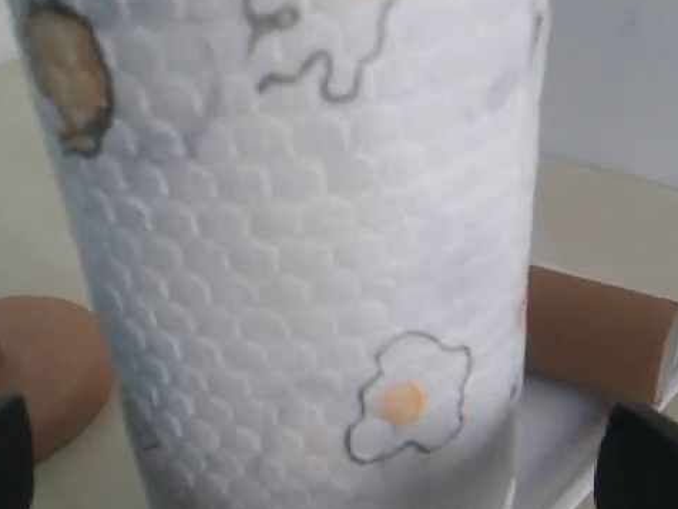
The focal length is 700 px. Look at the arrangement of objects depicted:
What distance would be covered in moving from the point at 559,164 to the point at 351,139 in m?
0.539

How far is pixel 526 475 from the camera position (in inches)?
11.69

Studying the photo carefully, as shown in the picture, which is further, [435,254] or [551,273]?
[551,273]

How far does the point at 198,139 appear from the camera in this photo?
0.272 ft

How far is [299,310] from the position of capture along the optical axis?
9.3 centimetres

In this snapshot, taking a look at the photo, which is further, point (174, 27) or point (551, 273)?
point (551, 273)

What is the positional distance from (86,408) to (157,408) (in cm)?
24.9

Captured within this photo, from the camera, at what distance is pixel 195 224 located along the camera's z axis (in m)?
0.089

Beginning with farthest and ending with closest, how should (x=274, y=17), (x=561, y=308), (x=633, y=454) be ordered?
(x=561, y=308) → (x=633, y=454) → (x=274, y=17)

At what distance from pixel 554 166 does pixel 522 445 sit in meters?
0.330

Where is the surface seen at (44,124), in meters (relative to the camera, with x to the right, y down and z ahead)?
(-0.041, -0.018, 0.099)

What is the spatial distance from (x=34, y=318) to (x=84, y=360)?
0.051 meters

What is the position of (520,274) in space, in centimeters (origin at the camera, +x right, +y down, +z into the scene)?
(3.0, 0.3, 11.5)

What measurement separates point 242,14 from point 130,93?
17mm

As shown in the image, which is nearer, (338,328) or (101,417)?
(338,328)

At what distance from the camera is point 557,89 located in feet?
1.890

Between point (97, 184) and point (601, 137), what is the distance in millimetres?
537

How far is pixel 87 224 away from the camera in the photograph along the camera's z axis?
0.328ft

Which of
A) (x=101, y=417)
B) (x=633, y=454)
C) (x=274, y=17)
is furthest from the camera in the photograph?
(x=101, y=417)

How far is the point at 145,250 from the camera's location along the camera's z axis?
0.310 feet

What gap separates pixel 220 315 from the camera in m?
0.095

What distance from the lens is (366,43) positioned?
0.260 ft

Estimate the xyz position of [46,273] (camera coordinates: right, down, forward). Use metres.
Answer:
(-0.194, 0.012, 0.464)
